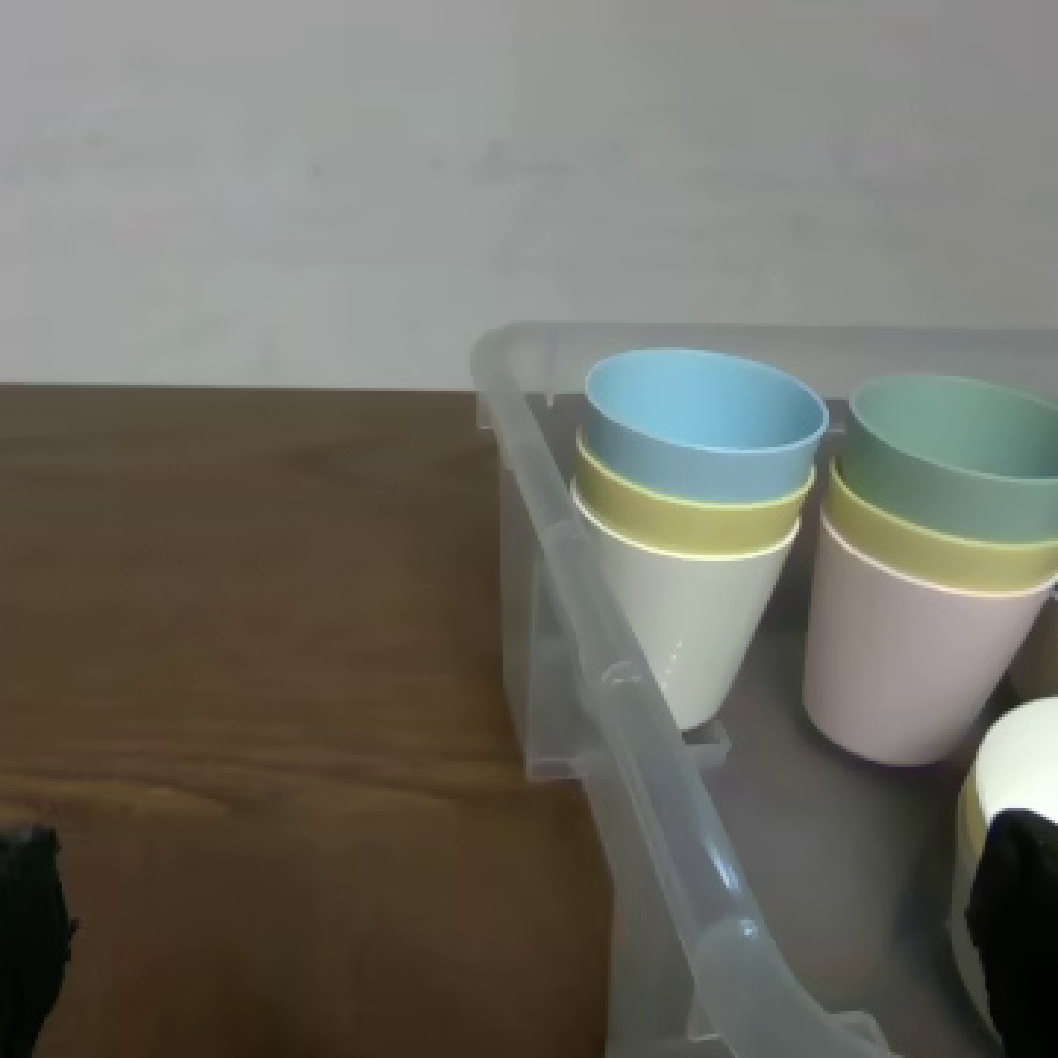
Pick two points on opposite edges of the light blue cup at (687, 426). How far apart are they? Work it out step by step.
Actual size ≈ 7.4 cm
Opposite edges: (586, 426), (827, 426)
Size in the image = 827 − 586 = 241 px
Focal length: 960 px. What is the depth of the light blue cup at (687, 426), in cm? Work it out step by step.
Distance = focal length × actual size ÷ size in the image = 960 × 7.4 ÷ 241 = 29.5 cm
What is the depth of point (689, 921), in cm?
13.5
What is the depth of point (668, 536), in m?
0.286
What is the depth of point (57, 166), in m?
0.526
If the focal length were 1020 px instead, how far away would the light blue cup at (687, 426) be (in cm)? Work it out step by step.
Distance = focal length × actual size ÷ size in the image = 1020 × 7.4 ÷ 241 = 31.3 cm
